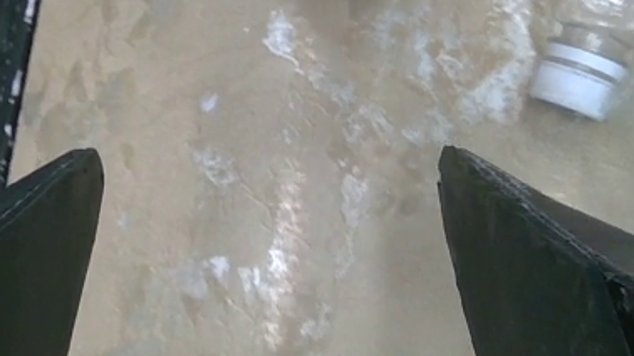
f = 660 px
To line up with the white cap at pixel column 582, row 79, the gripper must shift right.
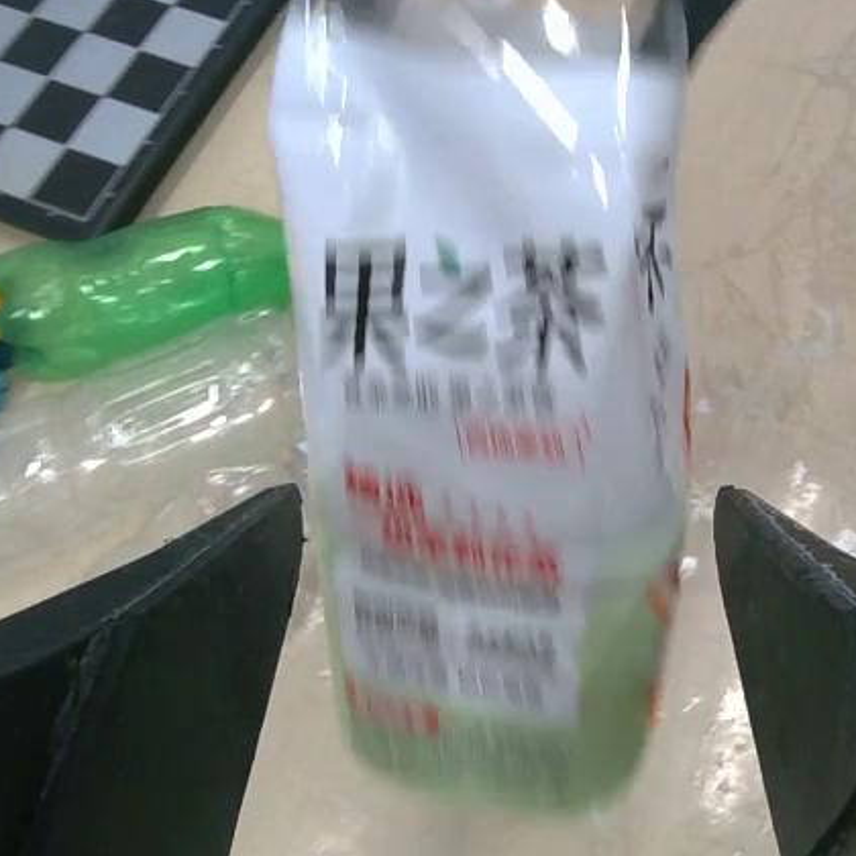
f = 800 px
To line up with the chessboard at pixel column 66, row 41, the gripper must shift left.
